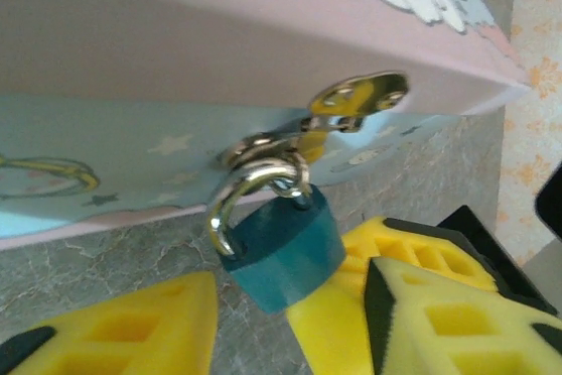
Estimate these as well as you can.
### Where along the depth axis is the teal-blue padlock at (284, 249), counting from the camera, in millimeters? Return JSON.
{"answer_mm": 80}

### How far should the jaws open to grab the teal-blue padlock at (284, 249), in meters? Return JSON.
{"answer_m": 0.025}

